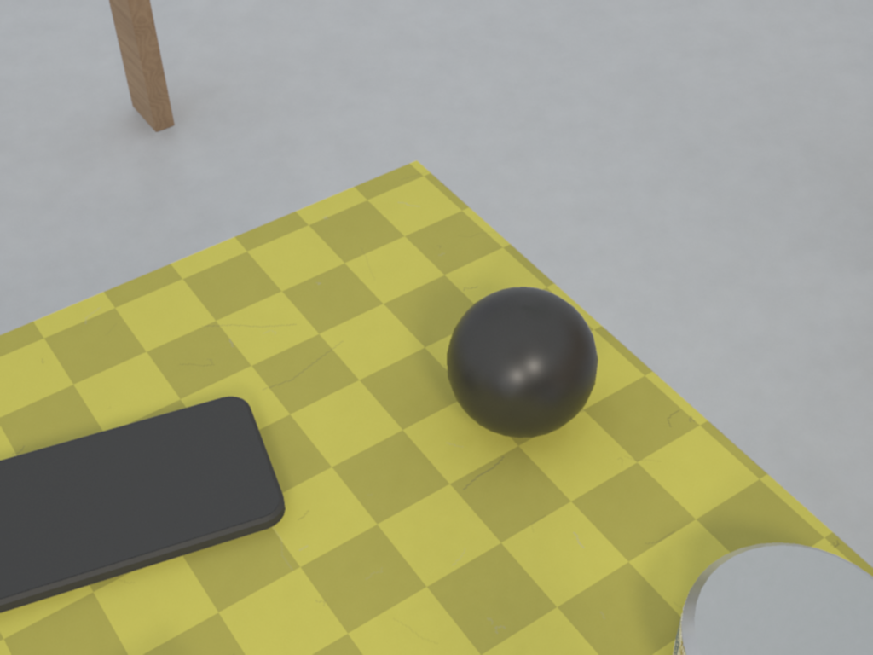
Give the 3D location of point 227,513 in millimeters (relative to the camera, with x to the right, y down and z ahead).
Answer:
(-88, 78, 503)

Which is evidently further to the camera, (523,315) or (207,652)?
(523,315)

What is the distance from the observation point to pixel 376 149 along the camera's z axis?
1.990 metres

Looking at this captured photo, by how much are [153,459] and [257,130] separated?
1567 millimetres

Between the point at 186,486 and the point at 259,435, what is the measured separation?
41 millimetres

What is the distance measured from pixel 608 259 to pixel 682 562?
4.334ft

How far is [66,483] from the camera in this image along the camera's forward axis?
0.515 metres

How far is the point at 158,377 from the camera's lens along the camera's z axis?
0.570m

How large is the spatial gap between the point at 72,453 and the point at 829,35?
2.013 m

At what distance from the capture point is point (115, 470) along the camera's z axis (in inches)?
20.48

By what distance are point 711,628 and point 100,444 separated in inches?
10.76

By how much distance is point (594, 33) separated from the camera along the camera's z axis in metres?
2.241

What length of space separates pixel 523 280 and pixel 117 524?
238 millimetres

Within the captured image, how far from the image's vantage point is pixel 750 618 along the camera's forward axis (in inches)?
17.12

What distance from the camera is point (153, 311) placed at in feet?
1.976

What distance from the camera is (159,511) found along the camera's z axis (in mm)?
504

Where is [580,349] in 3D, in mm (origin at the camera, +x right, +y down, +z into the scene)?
(61, 9, 506)

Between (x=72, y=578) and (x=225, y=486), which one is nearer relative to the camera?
(x=72, y=578)

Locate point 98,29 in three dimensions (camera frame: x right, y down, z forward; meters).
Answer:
(-0.641, -0.565, 2.268)

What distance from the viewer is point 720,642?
0.428 m
